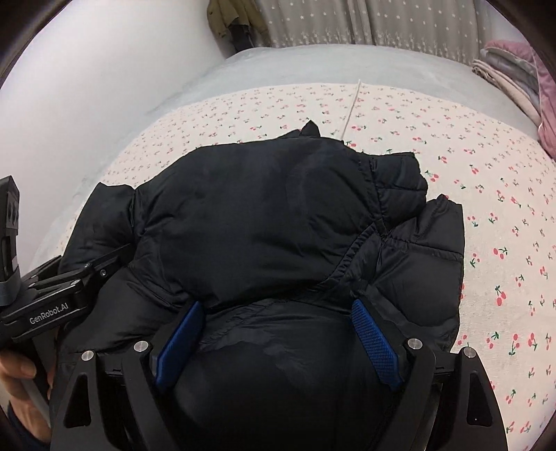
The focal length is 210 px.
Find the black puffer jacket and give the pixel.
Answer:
(261, 222)

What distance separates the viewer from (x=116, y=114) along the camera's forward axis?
87.2 centimetres

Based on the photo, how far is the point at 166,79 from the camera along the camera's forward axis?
41.89 inches
